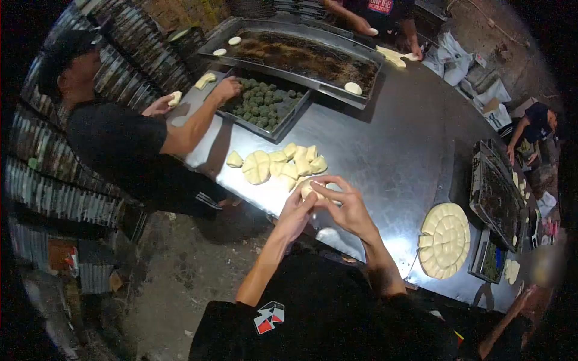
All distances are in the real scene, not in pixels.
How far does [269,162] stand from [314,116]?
0.259 meters

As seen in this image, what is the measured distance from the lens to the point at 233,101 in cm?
67.2

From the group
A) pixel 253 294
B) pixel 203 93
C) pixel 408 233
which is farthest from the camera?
pixel 203 93

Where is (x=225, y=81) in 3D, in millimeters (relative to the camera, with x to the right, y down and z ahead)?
(-236, -379, 574)

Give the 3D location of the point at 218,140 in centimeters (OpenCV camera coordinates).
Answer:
(-27.6, -17.1, 66.6)

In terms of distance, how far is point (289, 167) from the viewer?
1.988 ft

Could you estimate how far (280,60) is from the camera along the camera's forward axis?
2.174ft

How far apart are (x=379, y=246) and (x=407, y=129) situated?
555 mm

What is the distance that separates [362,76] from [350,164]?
406 millimetres

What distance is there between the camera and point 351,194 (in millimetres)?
340

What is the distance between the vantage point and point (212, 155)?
0.652 meters

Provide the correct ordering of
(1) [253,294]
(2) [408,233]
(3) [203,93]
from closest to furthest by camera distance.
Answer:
(1) [253,294]
(2) [408,233]
(3) [203,93]

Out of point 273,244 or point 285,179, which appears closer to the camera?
point 273,244

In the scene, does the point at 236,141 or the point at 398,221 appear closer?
the point at 398,221

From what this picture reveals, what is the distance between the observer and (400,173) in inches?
23.48

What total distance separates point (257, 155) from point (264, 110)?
0.619 feet

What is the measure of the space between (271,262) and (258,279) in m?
0.054

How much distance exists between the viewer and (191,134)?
0.462 metres

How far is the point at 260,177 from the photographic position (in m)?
0.602

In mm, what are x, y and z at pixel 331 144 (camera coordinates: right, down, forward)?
(148, -146, 641)

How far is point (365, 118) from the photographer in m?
0.650

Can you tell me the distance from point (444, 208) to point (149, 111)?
127.6 centimetres
